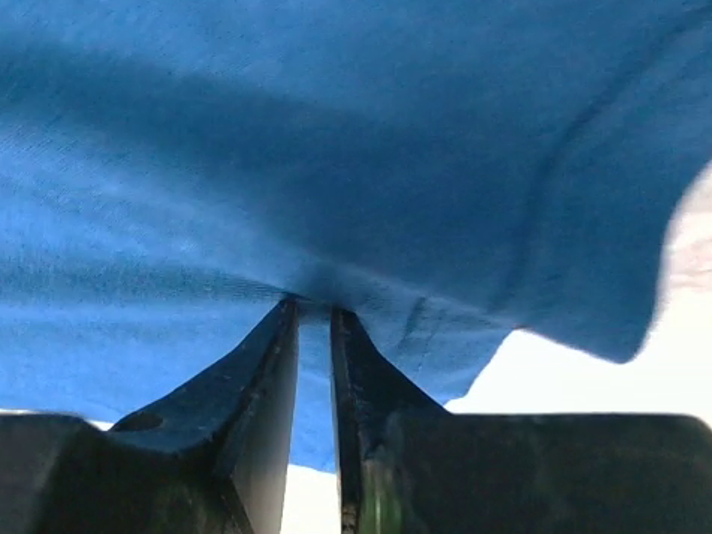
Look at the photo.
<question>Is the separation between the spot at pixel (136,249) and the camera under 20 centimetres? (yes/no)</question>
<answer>Yes.</answer>
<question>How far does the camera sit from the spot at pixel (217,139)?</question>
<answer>The depth is 11.3 centimetres.</answer>
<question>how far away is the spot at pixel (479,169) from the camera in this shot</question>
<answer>Looks like 11.3 centimetres.</answer>
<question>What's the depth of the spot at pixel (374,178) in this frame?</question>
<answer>About 11.8 centimetres.</answer>
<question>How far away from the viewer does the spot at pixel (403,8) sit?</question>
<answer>The spot at pixel (403,8) sits about 9.0 centimetres away.</answer>
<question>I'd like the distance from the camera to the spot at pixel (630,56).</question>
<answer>It's 9.3 centimetres away.</answer>
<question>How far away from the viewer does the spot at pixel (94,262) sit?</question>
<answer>It's roughly 14.5 centimetres from the lens.</answer>
